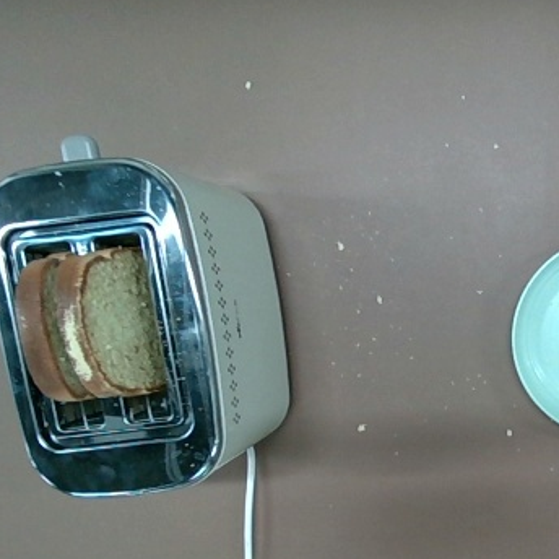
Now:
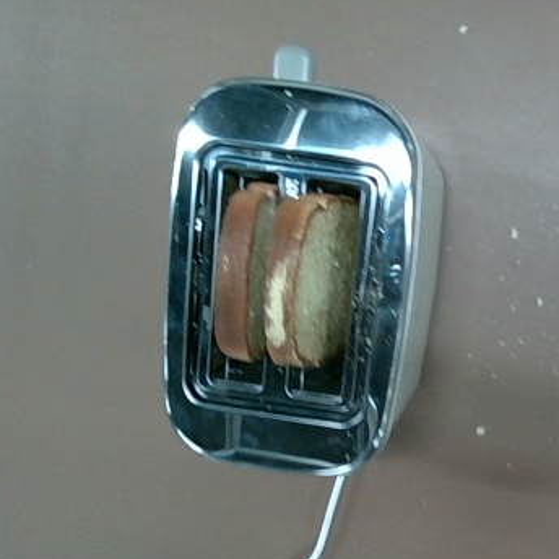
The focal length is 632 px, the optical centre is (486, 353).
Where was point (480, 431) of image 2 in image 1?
[361, 428]
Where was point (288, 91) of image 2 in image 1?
[57, 172]
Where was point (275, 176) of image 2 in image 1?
[67, 243]
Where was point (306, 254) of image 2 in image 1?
[93, 298]
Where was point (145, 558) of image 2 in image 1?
out of view
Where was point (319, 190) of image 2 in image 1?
[104, 246]
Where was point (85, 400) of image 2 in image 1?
[14, 490]
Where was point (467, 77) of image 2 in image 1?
[262, 124]
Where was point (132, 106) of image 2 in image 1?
out of view
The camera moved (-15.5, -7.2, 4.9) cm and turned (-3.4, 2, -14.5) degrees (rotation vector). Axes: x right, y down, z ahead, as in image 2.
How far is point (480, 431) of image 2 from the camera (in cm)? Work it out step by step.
Match in image 1: (361, 428)
Lens distortion: small
With the camera's turn undone = (361, 428) rotated by (3.4, -2, 14.5) degrees = (328, 354)
Parallax in x = 328 - 480 = -152 px
Pixels from centre = 328 - 486 = -158 px
Depth = (focal length * move right - pixels from centre * move ahead) / parallax = (632 * (-15.5) - (-158) * 4.9) / (-152) = (-9796 - (-774.2)) / (-152) = -9021.8 / (-152) = 59.4 cm
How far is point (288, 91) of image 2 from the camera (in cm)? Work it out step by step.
Match in image 1: (57, 172)
Lens distortion: small
With the camera's turn undone = (57, 172) rotated by (3.4, -2, 14.5) degrees = (80, 16)
Parallax in x = 80 - 288 = -208 px
Pixels from centre = 80 - 486 = -406 px
Depth = (focal length * move right - pixels from centre * move ahead) / parallax = (632 * (-15.5) - (-406) * 4.9) / (-208) = (-9796 - (-1989.4)) / (-208) = -7806.6 / (-208) = 37.5 cm
